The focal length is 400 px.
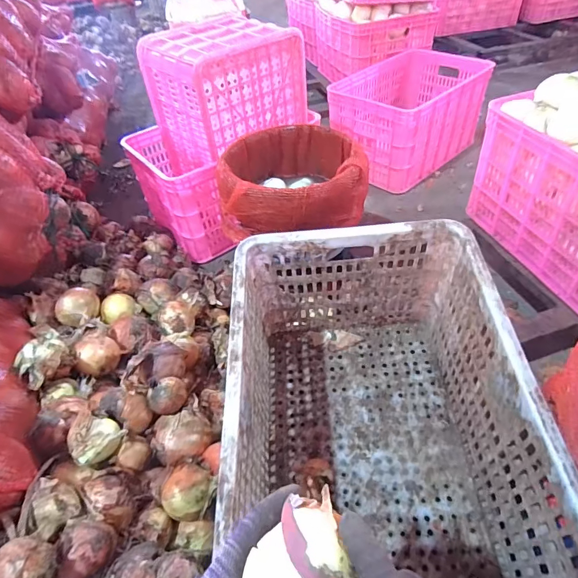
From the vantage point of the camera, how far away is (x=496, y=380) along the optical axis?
0.509m

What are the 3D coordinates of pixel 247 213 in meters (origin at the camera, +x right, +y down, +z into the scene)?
(-0.086, -0.158, 0.837)

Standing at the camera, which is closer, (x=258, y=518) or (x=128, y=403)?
(x=258, y=518)

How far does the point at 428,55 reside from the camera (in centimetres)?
157.5

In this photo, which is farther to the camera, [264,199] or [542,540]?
[264,199]

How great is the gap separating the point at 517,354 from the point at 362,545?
0.337 meters

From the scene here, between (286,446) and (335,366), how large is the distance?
0.177 metres

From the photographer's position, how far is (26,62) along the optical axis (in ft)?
3.444

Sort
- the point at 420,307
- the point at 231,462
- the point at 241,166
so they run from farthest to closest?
the point at 241,166 > the point at 420,307 > the point at 231,462

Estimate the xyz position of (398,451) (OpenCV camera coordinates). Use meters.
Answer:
(0.184, 0.272, 0.672)

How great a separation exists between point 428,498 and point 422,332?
303 millimetres

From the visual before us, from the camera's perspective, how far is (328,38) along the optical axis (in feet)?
5.649

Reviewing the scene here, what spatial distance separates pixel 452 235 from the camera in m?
0.617

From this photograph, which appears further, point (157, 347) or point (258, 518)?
point (157, 347)

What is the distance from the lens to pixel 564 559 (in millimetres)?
405

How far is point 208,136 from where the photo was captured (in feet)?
3.449

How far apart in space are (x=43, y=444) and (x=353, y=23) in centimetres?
167.7

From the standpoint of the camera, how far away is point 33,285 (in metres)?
1.008

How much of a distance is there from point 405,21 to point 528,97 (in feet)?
3.069

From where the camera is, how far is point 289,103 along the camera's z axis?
1.166m

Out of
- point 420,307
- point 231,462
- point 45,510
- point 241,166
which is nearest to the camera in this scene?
point 231,462

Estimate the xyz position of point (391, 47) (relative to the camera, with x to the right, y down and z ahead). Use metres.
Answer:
(0.407, -0.955, 1.586)

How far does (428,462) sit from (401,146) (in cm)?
99.5
